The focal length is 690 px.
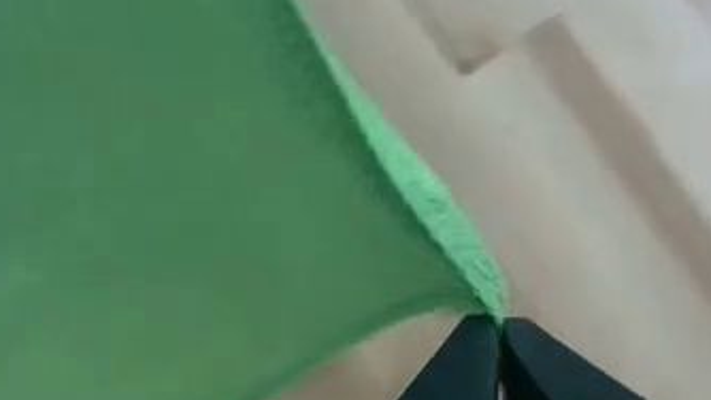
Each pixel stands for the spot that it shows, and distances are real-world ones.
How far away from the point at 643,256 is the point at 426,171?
8.4 cm

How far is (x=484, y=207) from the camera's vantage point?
23.7cm

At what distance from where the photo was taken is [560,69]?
24.3cm

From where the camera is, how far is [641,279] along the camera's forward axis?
0.774 feet

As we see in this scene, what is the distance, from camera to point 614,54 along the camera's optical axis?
244 mm

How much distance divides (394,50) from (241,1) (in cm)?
5.3

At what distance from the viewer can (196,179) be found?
0.23 metres

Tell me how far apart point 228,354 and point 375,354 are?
0.156ft

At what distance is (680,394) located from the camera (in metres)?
0.23

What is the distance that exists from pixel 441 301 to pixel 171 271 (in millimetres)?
88

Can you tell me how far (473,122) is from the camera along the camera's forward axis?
0.24 m

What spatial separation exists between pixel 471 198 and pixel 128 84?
0.12 meters

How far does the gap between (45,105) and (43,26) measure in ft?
0.08

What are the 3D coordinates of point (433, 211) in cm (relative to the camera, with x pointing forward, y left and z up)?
(23.6, -2.7, -0.4)

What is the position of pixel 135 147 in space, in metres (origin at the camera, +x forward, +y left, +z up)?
(0.234, 0.069, 0.016)

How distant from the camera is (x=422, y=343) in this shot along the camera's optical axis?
0.762ft

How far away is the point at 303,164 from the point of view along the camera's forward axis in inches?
9.28

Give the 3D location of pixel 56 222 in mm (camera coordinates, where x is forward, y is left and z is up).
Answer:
(232, 93, -7)
